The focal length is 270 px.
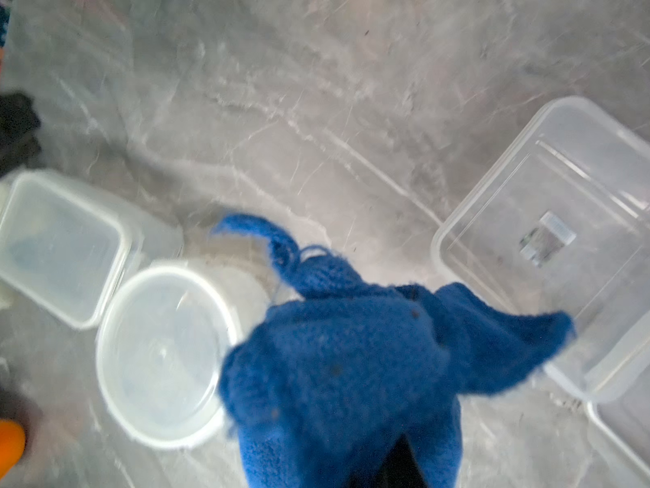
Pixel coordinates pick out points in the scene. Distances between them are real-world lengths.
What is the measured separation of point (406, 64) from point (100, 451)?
0.604 meters

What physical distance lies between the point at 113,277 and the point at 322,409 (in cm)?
32.7

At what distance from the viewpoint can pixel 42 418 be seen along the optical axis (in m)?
0.438

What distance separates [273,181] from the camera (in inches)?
13.60

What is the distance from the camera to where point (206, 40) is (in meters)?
0.383

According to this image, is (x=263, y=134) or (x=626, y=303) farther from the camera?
(x=263, y=134)

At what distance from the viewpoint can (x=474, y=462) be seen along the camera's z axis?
26.8 cm

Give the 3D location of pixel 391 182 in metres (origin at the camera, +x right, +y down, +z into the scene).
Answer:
(0.077, -0.065, 0.302)

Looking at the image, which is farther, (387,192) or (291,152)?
(291,152)

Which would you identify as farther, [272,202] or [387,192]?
[272,202]

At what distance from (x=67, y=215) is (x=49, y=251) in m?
0.043

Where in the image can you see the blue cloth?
(346, 371)

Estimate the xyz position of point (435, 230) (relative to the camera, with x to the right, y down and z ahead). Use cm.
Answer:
(12.2, -1.4, 28.6)

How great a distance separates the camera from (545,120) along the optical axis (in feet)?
0.840

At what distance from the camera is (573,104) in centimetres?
24.8

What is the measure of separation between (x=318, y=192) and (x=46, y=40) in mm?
509

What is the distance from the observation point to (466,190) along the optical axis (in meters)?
0.277

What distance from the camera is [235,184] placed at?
361 millimetres
